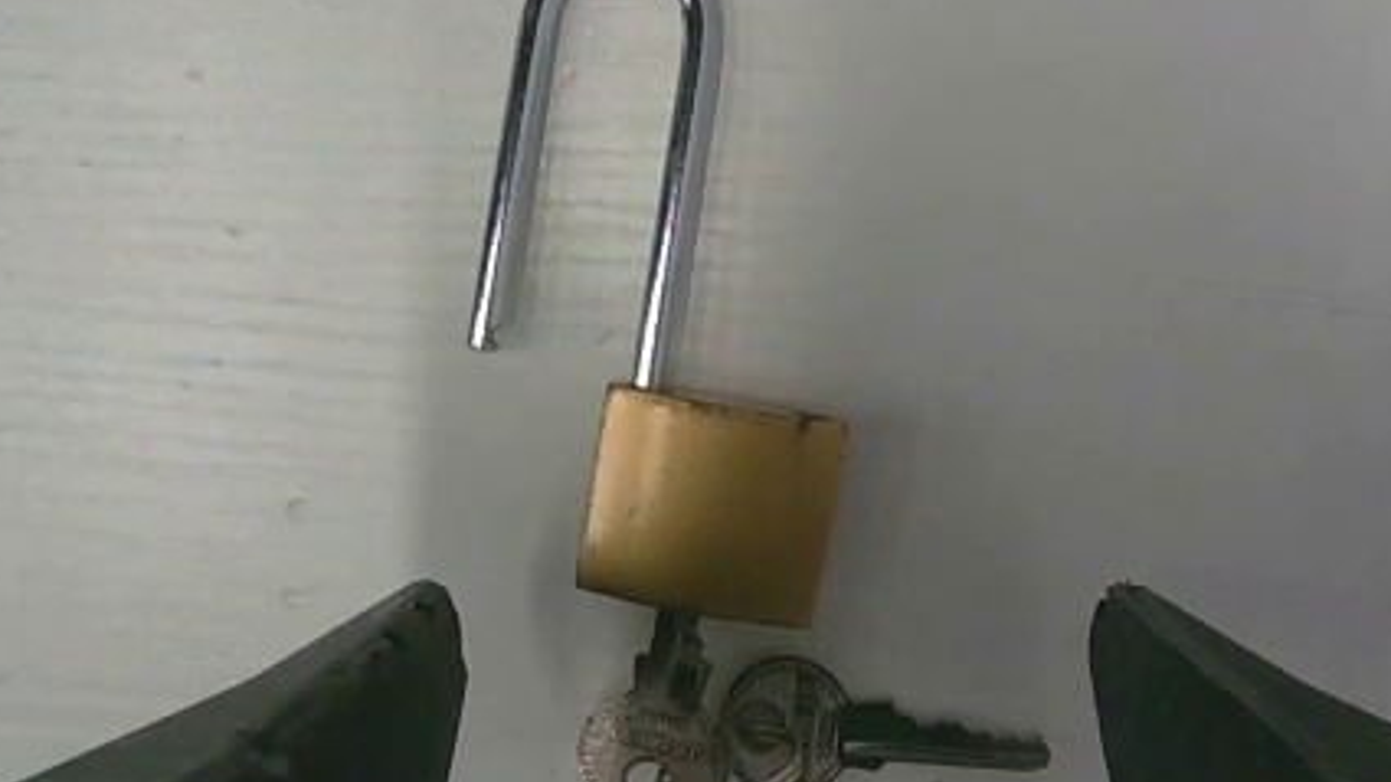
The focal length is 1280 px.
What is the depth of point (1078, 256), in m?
0.16
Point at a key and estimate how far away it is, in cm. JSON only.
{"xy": [659, 724], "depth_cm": 16.4}
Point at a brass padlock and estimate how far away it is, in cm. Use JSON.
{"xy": [715, 489], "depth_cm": 15.3}
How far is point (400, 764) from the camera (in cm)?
12.7
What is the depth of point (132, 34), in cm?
15.6
